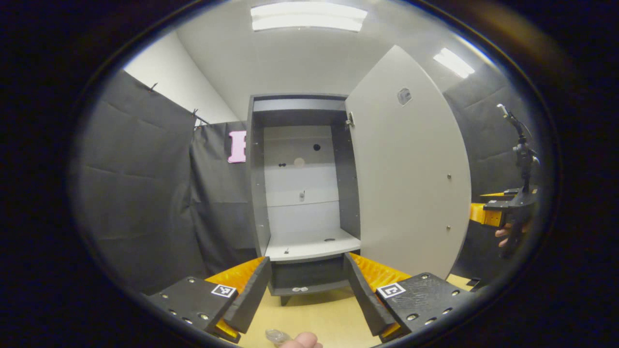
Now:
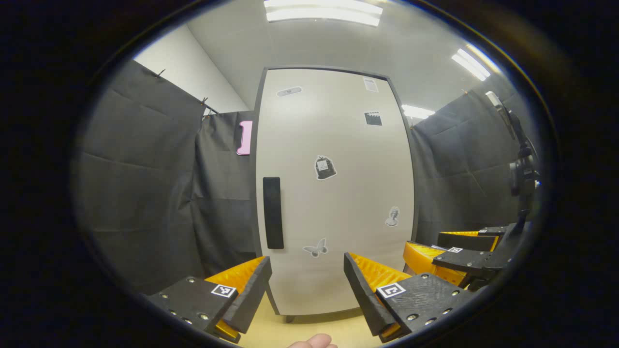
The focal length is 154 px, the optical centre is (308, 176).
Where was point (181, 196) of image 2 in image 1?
[181, 202]
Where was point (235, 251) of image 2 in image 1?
[234, 249]
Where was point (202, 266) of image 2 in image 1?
[204, 264]
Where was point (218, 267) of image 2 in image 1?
[218, 265]
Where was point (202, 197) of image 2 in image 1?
[200, 202]
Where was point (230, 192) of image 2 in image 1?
[225, 197]
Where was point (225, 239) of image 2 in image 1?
[223, 239]
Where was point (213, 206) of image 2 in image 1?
[211, 209]
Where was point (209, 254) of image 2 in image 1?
[210, 253]
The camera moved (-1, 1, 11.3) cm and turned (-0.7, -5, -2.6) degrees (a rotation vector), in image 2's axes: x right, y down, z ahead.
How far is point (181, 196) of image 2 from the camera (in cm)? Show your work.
In image 1: (181, 202)
Lens distortion: too large to triangulate
Depth by eye ≈ 60.6 cm
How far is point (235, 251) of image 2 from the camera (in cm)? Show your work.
In image 1: (234, 249)
Lens distortion: too large to triangulate
Depth by eye ≈ 62.5 cm
